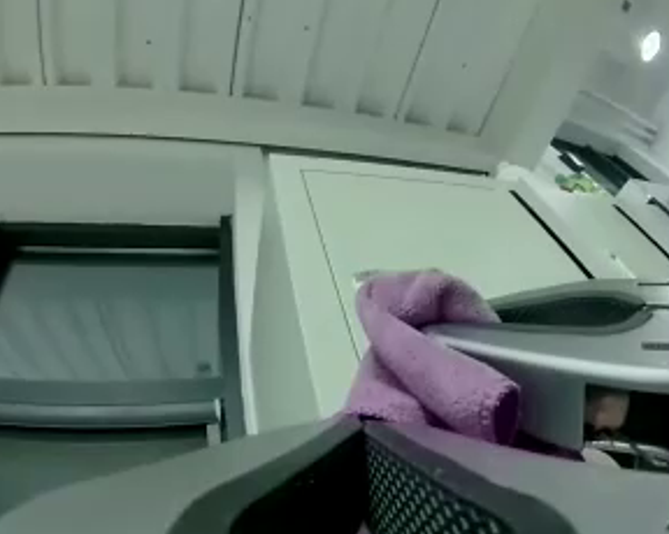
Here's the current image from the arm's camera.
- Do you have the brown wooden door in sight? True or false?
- false
